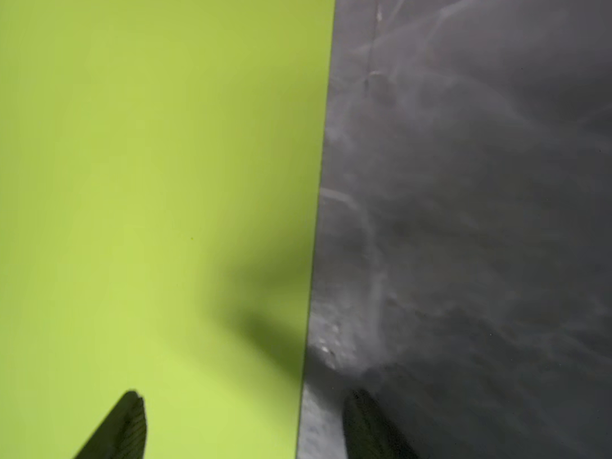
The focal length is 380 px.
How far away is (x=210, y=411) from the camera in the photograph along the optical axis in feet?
0.402

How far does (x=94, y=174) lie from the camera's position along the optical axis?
0.131 metres

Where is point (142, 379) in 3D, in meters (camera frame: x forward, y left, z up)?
(0.133, 0.060, -0.051)

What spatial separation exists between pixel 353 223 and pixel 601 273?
0.046m

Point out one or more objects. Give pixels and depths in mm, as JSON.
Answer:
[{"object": "paper", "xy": [144, 131], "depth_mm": 119}]

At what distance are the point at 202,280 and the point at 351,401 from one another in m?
0.052

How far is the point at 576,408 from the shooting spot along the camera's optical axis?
87 mm

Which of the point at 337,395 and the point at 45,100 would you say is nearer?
the point at 337,395

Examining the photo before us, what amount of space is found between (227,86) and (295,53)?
0.87 inches

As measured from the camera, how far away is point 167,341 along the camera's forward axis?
12.6 centimetres

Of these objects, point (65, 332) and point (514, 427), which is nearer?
point (514, 427)

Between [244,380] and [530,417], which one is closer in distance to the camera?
[530,417]

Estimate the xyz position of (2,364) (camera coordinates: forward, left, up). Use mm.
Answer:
(173, 155, -65)

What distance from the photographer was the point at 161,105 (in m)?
0.115

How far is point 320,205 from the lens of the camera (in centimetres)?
10.1

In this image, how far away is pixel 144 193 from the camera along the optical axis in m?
0.122

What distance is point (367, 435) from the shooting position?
3.46 inches

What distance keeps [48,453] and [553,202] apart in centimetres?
20.9
